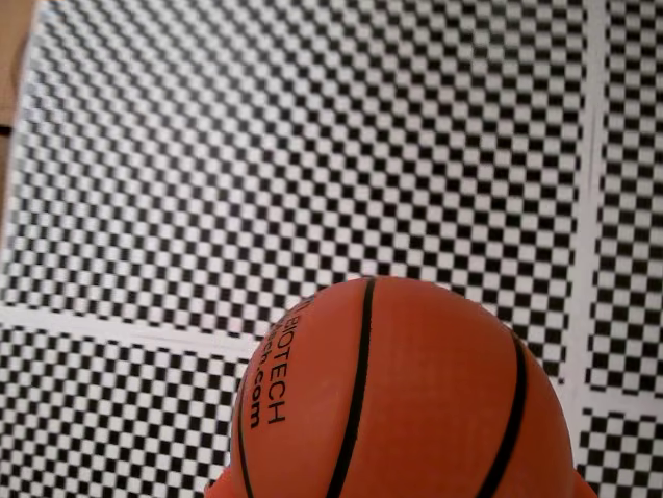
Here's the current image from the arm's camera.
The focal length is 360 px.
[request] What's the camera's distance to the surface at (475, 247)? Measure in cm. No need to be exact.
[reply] Roughly 17 centimeters
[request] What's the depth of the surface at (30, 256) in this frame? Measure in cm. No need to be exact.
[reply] Roughly 19 centimeters
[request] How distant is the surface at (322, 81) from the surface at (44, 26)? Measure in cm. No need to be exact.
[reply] Roughly 16 centimeters
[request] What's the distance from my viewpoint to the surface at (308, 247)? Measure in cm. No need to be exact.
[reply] Roughly 17 centimeters
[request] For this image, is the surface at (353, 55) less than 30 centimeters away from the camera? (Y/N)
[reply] Y
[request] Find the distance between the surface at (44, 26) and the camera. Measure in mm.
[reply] Roughly 192 millimeters
